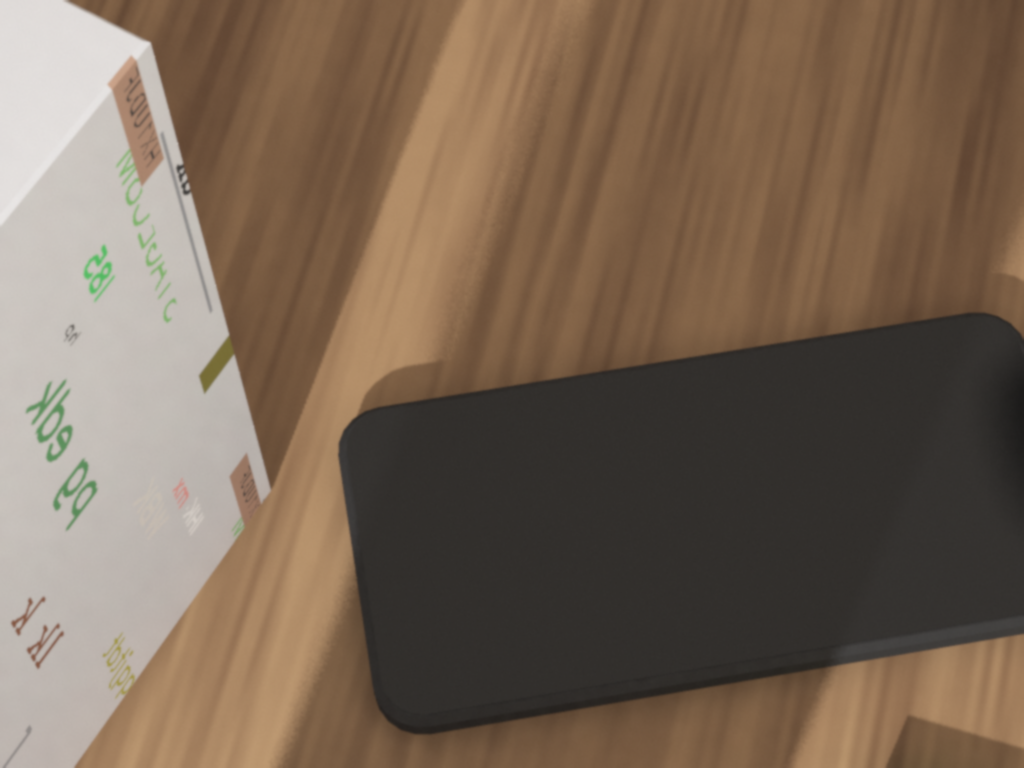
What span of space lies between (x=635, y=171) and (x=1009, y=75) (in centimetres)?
9.3

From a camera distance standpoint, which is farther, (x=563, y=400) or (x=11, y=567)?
(x=563, y=400)

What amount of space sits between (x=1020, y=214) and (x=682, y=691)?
0.141 meters

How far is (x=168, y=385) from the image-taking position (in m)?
0.411

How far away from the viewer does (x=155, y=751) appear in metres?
0.462

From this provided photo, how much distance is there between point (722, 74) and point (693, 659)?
151mm

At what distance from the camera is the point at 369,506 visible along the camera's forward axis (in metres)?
0.477

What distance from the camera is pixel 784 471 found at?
48.0 centimetres

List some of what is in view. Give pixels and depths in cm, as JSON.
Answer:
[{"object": "phone", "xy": [689, 522], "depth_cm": 47.4}]

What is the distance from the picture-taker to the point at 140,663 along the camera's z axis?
1.529ft

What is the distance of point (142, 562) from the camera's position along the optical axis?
0.441 metres

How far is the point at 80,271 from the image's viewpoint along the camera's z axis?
35.8cm

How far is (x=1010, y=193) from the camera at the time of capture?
1.707ft

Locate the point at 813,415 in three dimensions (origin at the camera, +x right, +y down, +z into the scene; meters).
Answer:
(0.065, 0.007, 0.486)

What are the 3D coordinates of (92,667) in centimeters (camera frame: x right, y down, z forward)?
(-8.3, 5.6, 44.3)

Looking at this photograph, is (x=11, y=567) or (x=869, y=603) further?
(x=869, y=603)

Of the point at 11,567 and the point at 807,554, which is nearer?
the point at 11,567

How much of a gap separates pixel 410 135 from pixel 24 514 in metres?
0.179
